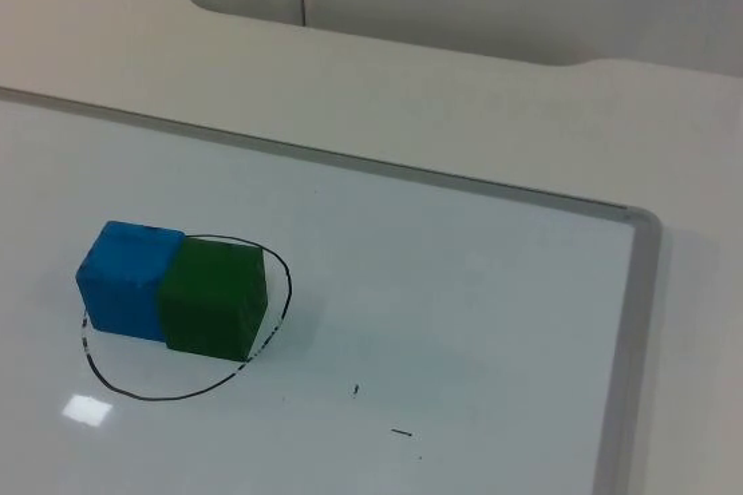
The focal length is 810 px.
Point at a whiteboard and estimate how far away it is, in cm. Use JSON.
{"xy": [482, 309], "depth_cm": 49.7}
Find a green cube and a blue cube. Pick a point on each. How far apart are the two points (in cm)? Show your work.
Green cube: at (212, 293), depth ≈ 44.4 cm
Blue cube: at (125, 265), depth ≈ 45.9 cm
Gap in the image plane ≈ 5.3 cm
Depth gap = 45.9 - 44.4 = 1.5 cm
Distance = √(gap in the image plane² + depth gap²) = √(5.3² + 1.5²) = 5.5 cm
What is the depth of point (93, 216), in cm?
57.0
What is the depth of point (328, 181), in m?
0.590
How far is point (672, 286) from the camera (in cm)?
50.7
